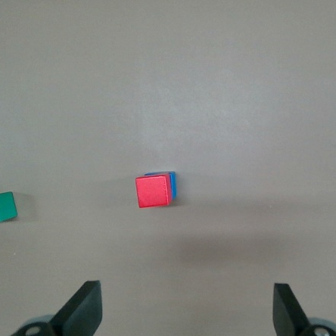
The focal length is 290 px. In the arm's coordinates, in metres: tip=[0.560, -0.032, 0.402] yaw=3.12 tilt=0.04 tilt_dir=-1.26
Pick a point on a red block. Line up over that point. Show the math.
Red block: pixel (153, 191)
Where the gripper would land: (204, 197)
Offset right in the picture ≈ -0.079 m
Offset up in the picture ≈ 0.022 m
Picture right, in the arm's axes = (cos(yaw), sin(yaw)) = (cos(3.12), sin(3.12)) = (-1.000, 0.022)
Picture up, in the arm's axes = (-sin(yaw), cos(yaw)) = (-0.022, -1.000)
Move = offset right · picture right + offset up · picture up = -0.079 · (-1.000, 0.022) + 0.022 · (-0.022, -1.000) = (0.079, -0.024) m
New position = tip + move = (0.560, -0.032) + (0.079, -0.024) = (0.639, -0.056) m
Distance to move = √(0.079² + (-0.024)²) = 0.083 m
Already lined up (within 0.02 m)? 0.083 ≥ 0.02, so no
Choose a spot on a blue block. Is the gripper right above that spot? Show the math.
Blue block: pixel (172, 182)
Where the gripper would land: (204, 197)
Offset right in the picture ≈ -0.056 m
Offset up in the picture ≈ 0.033 m
Picture right, in the arm's axes = (cos(yaw), sin(yaw)) = (cos(3.12), sin(3.12)) = (-1.000, 0.022)
Picture up, in the arm's axes = (-sin(yaw), cos(yaw)) = (-0.022, -1.000)
Move = offset right · picture right + offset up · picture up = -0.056 · (-1.000, 0.022) + 0.033 · (-0.022, -1.000) = (0.055, -0.034) m
New position = tip + move = (0.560, -0.032) + (0.055, -0.034) = (0.615, -0.066) m
Distance to move = √(0.055² + (-0.034)²) = 0.065 m
Lined up (within 0.02 m)? 0.065 ≥ 0.02, so no
